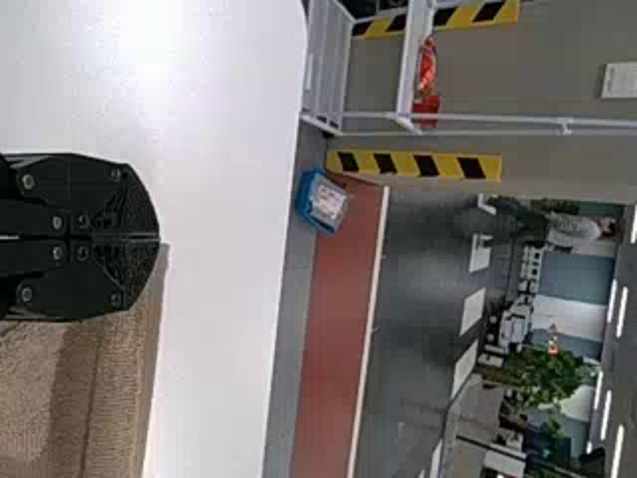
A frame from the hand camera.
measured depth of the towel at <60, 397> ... 22.8 cm
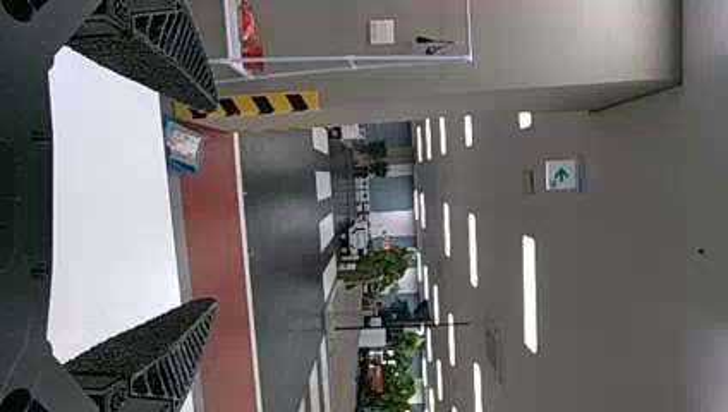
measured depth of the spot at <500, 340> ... 514.7 cm
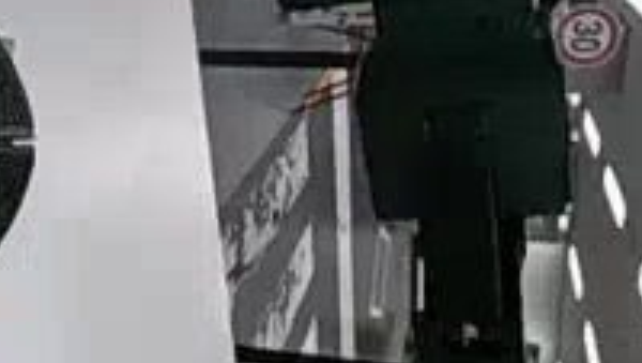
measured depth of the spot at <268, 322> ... 370.1 cm
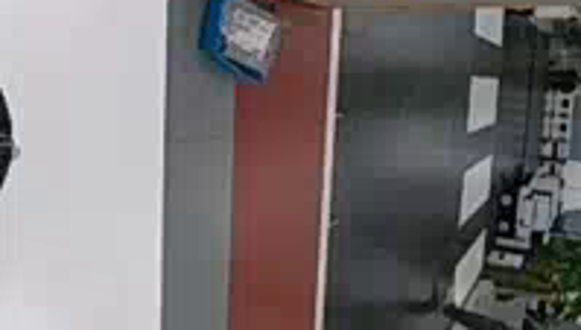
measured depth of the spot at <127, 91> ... 33.7 cm
